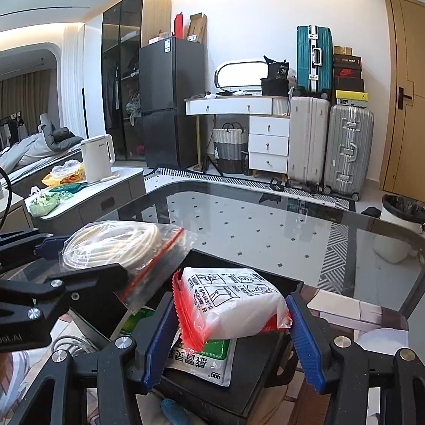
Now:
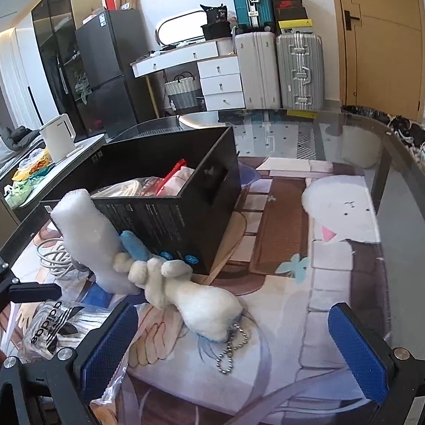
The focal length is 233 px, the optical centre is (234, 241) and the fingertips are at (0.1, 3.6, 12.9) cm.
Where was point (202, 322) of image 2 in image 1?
out of view
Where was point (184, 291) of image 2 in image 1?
out of view
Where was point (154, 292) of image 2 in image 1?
out of view
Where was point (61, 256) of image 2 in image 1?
[74, 349]
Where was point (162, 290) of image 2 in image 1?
out of view
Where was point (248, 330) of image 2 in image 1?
out of view
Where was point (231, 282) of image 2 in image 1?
out of view
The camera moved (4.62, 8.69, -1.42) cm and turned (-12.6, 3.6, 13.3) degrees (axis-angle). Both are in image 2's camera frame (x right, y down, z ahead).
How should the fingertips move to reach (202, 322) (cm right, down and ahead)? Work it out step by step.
In image 1: out of view, so can't triangulate
Depth by eye ≈ 12.4 cm
Right of the camera ≈ -1.8 cm
Down from the camera ≈ 4.5 cm
Offset = (right, down, depth) - fingertips = (-1.8, 4.5, 12.4) - (0.1, 3.6, 12.9) = (-1.9, 0.9, -0.5) cm
Between the fingers? yes
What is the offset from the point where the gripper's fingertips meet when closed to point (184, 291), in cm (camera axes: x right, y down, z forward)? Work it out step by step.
In image 1: out of view, so can't triangulate
Depth by eye ≈ 13.4 cm
Right of the camera = (x - centre x) * depth / focal length = (184 - 234) * 13.4 / 233 = -2.9 cm
Down from the camera = (y - centre y) * depth / focal length = (291 - 241) * 13.4 / 233 = 2.9 cm
Offset = (right, down, depth) - fingertips = (-2.9, 2.9, 13.4) - (0.1, 3.6, 12.9) = (-3.0, -0.7, 0.5) cm
Between the fingers? maybe
